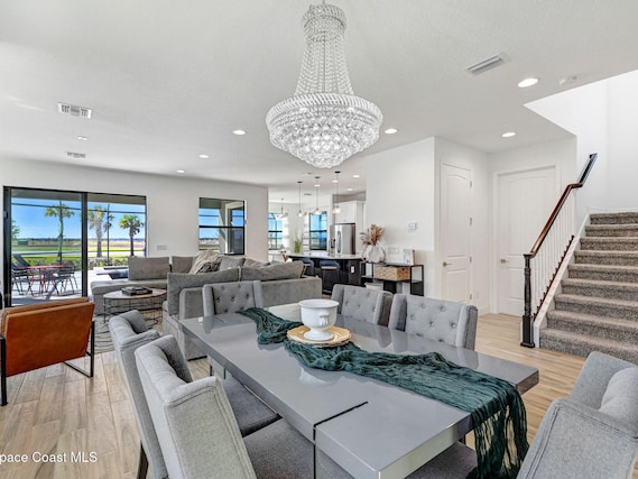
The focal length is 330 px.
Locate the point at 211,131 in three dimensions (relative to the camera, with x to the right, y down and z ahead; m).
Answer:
(-1.46, -1.46, 4.37)

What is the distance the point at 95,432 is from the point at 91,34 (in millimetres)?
2758

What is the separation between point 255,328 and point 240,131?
10.5 feet

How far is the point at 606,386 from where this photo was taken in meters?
1.13

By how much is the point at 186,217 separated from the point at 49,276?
2884mm

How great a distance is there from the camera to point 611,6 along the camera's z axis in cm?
212

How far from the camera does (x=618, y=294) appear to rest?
4.02 metres

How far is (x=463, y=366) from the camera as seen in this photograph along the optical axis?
1437mm

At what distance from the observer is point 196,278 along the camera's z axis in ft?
12.1

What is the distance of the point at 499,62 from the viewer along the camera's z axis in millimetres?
2737

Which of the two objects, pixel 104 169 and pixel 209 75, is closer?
pixel 209 75

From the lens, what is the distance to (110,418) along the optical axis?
7.61 feet

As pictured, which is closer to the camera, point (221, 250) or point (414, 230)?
point (414, 230)

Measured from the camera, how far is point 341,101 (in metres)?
1.90

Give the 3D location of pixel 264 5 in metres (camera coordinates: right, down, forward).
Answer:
(-0.34, -1.43, 1.99)

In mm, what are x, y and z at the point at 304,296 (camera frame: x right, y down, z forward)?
(-202, 763, 4367)

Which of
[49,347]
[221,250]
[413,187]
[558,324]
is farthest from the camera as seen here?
[221,250]

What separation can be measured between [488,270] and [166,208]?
6.73m

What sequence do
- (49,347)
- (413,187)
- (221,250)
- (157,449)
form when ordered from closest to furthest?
(157,449) < (49,347) < (413,187) < (221,250)

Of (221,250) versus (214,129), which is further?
(221,250)

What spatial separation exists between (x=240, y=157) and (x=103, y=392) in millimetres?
4130

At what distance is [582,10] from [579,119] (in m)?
3.52

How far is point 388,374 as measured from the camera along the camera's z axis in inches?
52.3
